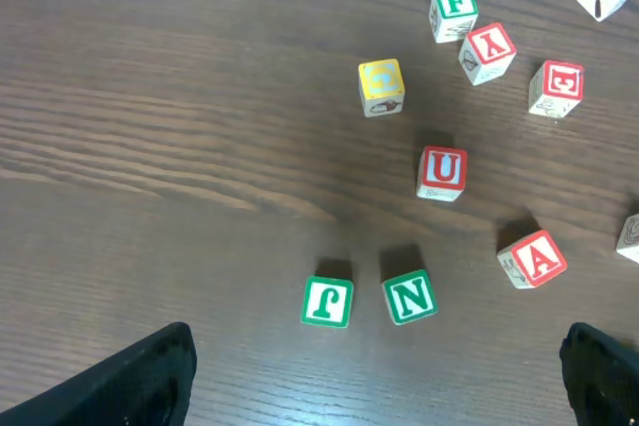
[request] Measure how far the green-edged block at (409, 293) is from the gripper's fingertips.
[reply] About 6.5 in
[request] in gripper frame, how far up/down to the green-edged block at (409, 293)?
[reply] Down: 3.6 in
